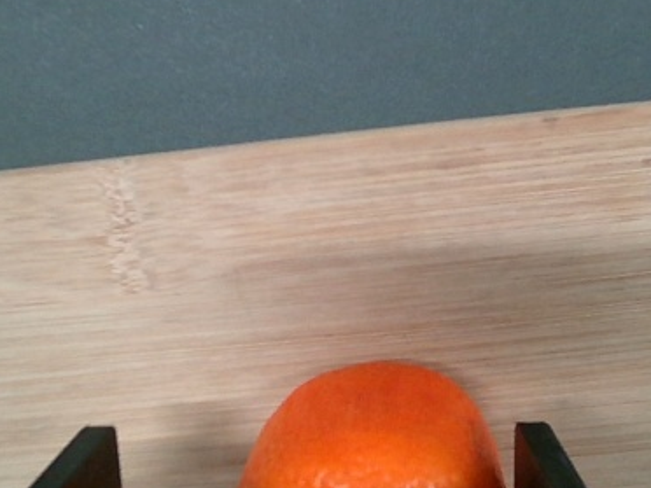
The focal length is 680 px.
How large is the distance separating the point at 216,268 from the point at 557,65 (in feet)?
0.345

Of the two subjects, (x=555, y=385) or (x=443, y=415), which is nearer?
(x=443, y=415)

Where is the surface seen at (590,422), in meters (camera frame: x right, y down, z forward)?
(0.071, 0.047, 0.179)

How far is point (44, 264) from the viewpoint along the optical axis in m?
0.182

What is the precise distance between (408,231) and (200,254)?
0.054m

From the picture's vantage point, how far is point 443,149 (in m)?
0.169

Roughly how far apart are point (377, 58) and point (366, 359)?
0.080 metres

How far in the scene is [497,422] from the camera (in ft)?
0.593

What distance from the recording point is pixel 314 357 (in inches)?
7.13

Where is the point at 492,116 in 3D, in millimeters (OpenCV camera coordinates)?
(45, -34, 179)

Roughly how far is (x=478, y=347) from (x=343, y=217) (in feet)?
0.161

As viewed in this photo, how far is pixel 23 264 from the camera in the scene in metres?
0.182

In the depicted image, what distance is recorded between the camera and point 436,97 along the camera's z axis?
0.589 feet

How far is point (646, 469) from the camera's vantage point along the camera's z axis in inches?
7.10

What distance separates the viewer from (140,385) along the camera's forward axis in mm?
186

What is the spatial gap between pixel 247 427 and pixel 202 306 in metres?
0.035

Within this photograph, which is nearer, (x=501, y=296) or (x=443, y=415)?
(x=443, y=415)

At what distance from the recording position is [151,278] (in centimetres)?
18.0

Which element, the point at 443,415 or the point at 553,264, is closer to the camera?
the point at 443,415

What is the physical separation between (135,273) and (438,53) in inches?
3.89

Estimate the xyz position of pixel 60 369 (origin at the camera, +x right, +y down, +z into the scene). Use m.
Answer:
(-0.071, 0.034, 0.187)
